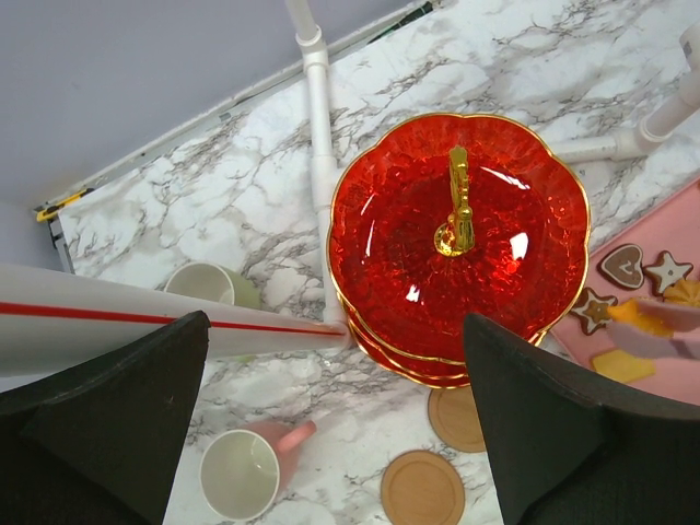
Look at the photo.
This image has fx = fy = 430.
**As seen in the photo, which lies farther from the camera: the spot at (174, 428) or the spot at (322, 315)?**
the spot at (322, 315)

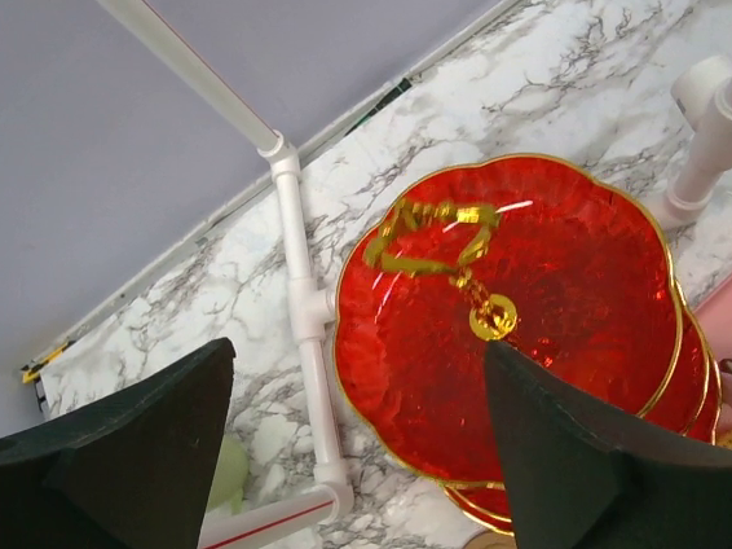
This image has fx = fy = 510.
**As seen in the photo, which lies farther from the camera: the spot at (62, 440) or the spot at (303, 99)?**
the spot at (303, 99)

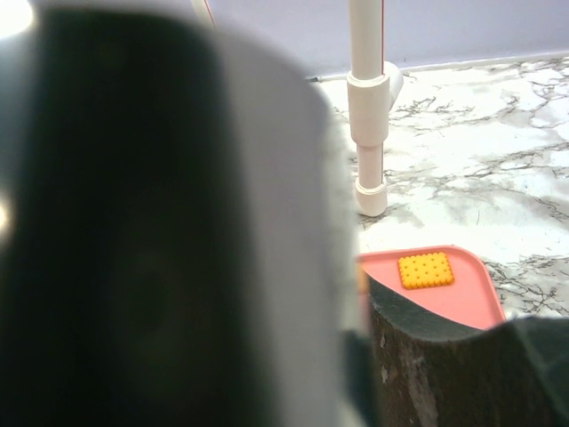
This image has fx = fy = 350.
**As seen in the photo, which lies farther from the camera: the spot at (474, 67) or the spot at (413, 208)?**
the spot at (474, 67)

